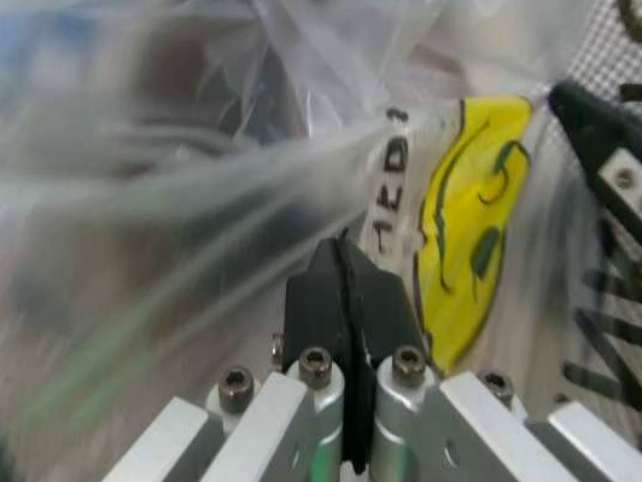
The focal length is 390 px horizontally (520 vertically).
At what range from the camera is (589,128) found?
0.542ft

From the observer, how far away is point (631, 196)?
155 millimetres

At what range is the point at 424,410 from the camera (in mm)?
80

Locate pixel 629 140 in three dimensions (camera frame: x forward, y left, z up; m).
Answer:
(0.155, -0.117, 0.028)

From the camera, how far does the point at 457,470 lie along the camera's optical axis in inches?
2.85

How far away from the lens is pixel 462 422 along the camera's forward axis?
0.069 metres

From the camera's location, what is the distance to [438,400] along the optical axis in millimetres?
76

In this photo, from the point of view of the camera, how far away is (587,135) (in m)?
0.166

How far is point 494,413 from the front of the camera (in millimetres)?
69

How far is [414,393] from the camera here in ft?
0.273

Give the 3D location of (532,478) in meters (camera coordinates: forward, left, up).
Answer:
(0.059, -0.032, -0.027)
